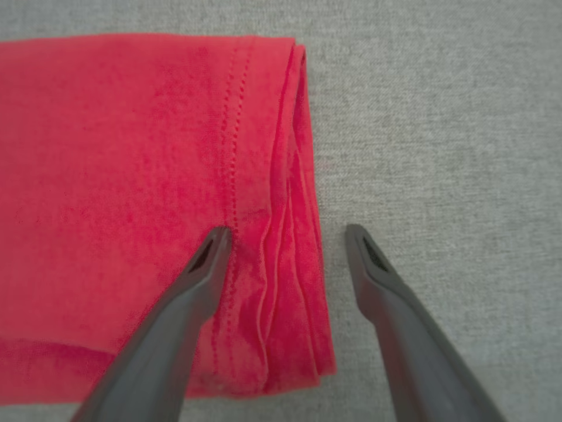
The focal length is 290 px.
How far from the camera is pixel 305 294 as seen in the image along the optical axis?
0.319 feet

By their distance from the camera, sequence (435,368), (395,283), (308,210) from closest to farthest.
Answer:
1. (435,368)
2. (395,283)
3. (308,210)

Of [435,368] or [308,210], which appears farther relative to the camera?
[308,210]

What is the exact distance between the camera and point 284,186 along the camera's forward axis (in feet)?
0.319

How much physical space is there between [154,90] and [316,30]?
6.7 cm

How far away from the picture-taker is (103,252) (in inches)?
3.87

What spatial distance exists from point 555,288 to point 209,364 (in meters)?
0.124

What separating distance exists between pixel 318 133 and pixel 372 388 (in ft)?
0.297

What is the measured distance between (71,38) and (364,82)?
112 millimetres

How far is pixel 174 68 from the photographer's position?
0.331 ft

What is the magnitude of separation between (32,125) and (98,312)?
72 millimetres

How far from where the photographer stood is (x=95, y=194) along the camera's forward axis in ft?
0.328

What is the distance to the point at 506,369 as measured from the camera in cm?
9.8

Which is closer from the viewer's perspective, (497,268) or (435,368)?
(435,368)

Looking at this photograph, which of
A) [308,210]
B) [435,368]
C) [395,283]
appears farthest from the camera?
[308,210]

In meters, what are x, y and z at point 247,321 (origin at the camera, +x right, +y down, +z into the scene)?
(-0.011, 0.036, 0.095)

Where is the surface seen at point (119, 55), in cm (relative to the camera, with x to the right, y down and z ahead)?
(-5.8, -5.6, 10.1)

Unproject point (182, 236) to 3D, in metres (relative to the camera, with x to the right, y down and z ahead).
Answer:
(-0.034, 0.009, 0.099)

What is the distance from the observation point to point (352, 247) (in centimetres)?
9.6

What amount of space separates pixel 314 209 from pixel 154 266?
0.192 feet

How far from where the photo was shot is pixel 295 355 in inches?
3.77

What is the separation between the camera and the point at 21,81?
100mm
